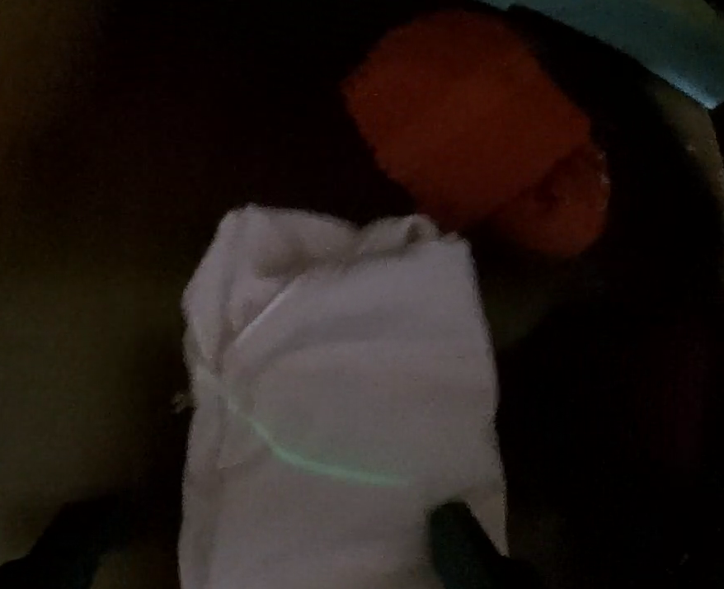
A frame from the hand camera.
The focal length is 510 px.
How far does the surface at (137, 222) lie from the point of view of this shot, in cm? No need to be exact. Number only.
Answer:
9
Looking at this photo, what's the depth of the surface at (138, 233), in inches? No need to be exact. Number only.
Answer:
3
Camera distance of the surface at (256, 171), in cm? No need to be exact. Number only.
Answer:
10
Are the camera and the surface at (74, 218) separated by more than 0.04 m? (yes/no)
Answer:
yes
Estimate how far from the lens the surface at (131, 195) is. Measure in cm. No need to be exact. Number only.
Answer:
9
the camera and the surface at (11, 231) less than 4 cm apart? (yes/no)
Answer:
no
